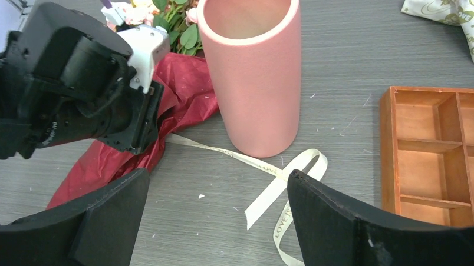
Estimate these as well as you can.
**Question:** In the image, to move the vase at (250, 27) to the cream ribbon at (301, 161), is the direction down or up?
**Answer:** down

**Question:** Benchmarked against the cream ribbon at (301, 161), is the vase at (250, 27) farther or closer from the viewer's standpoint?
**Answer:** closer

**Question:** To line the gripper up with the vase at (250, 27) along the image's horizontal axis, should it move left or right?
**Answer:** right

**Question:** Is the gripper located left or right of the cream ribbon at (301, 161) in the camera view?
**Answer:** left

